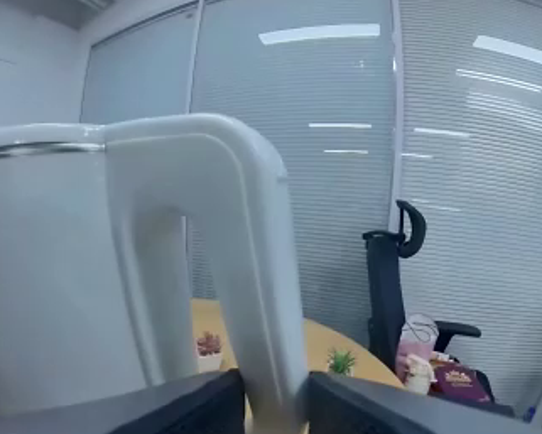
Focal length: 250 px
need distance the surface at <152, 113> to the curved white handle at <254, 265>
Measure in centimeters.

163.9

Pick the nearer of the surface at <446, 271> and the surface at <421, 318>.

surface at <421, 318>

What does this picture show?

A dark gripper is at the thick handle of a white container, with a round wooden table, small potted plants, a black office chair and glass walls with blinds behind it.

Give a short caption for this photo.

Gripper at a white container's handle

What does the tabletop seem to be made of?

Light wood or wood laminate

